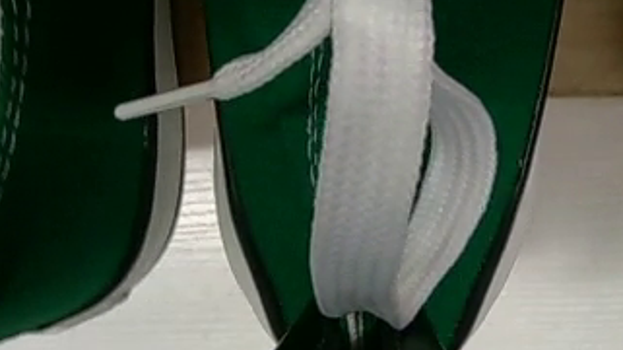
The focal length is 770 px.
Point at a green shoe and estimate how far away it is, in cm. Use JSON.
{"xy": [342, 226], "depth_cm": 11.2}
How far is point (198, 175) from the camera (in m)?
0.396
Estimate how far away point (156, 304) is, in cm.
39.7
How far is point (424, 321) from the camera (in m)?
0.119
